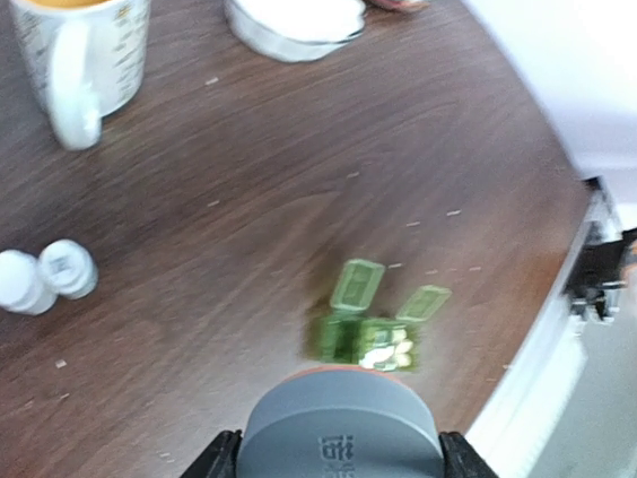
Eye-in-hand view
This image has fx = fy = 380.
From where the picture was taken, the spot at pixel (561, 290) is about 45.0 cm away.
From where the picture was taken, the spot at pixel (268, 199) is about 30.0 cm away.
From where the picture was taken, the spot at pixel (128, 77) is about 23.4 cm away.
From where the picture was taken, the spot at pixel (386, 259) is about 33.5 cm away.
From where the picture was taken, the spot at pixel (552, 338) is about 41.8 cm away.
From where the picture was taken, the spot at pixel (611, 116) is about 51.0 cm away.
